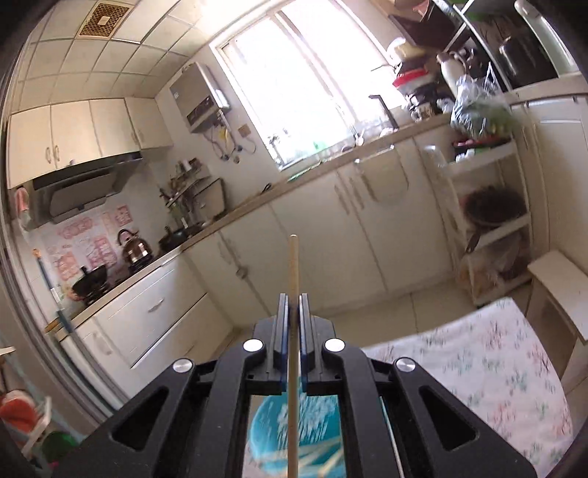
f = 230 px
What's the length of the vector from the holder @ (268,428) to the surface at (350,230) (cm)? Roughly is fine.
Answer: Approximately 92 cm
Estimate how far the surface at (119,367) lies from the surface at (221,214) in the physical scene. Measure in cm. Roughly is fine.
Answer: Approximately 127 cm
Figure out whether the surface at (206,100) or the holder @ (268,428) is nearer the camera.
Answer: The holder @ (268,428)
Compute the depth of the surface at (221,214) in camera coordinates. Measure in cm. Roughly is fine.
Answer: Approximately 164 cm
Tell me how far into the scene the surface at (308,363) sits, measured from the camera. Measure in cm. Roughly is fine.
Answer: Approximately 7 cm
